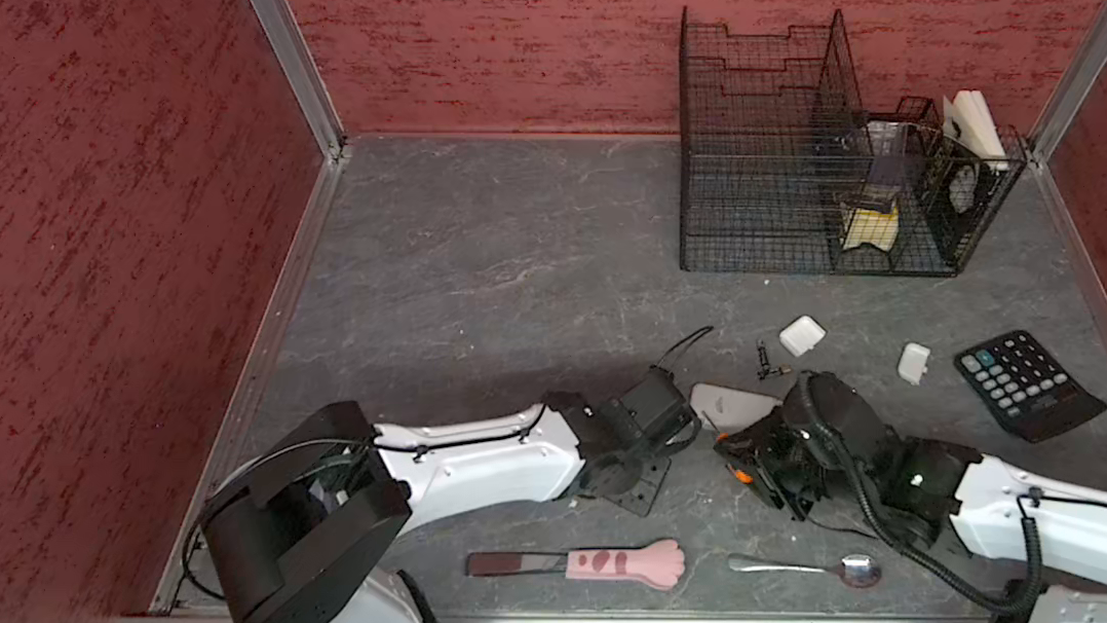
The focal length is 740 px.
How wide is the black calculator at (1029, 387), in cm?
13.7
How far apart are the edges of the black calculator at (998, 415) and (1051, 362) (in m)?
0.11
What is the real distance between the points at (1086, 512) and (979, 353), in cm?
48.0
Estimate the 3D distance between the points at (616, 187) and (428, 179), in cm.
30.0
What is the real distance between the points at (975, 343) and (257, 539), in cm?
86.5
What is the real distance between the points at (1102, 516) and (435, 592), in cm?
64.6
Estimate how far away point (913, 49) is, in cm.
114.0
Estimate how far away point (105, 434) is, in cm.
76.1
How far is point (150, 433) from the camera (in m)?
0.82
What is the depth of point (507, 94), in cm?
120.7
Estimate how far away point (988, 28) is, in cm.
111.2
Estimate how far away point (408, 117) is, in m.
1.25
